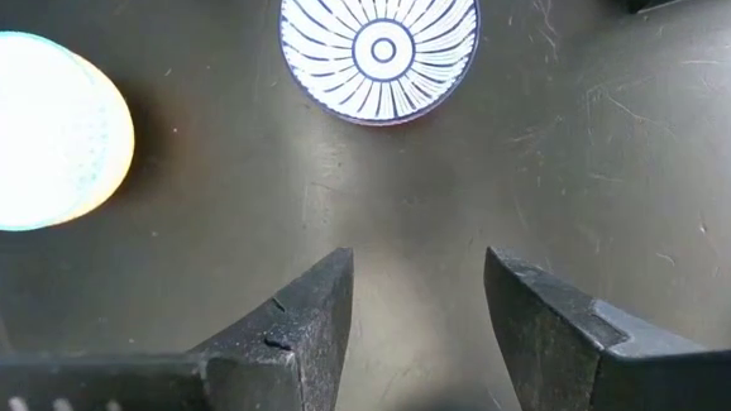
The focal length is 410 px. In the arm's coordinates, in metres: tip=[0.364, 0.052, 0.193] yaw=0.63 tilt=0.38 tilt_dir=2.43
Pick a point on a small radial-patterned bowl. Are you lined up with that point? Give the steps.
Small radial-patterned bowl: pixel (380, 29)
Spot straight below the gripper: (425, 228)
Offset right in the image ~ -0.032 m
Offset up in the image ~ 0.141 m
Image right, in the arm's axes = (cos(yaw), sin(yaw)) = (cos(0.63), sin(0.63)) = (0.808, 0.589)
Image up, in the arm's axes = (-sin(yaw), cos(yaw)) = (-0.589, 0.808)
Move = offset right * image right + offset up * image up = -0.032 * (0.808, 0.589) + 0.141 * (-0.589, 0.808) = (-0.109, 0.095) m
New position = tip + move = (0.364, 0.052) + (-0.109, 0.095) = (0.255, 0.147) m
Length of the move = sqrt((-0.109)**2 + 0.095**2) = 0.145 m
Lined up (within 0.02 m)? 0.145 >= 0.02, so no
